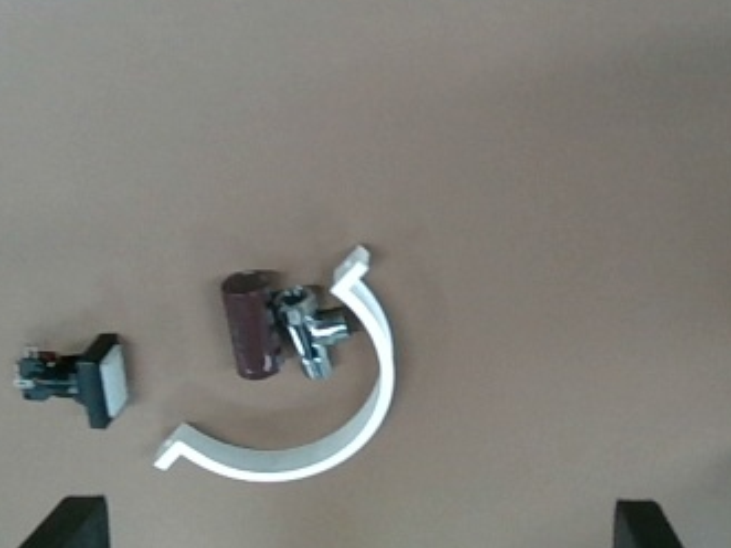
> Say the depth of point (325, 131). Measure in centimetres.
About 48.9 centimetres.
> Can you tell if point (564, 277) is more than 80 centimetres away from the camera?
No.
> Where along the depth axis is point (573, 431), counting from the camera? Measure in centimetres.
About 58.6 centimetres.
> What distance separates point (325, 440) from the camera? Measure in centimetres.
About 58.0 centimetres.
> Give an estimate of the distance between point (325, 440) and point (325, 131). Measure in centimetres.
About 21.3 centimetres.
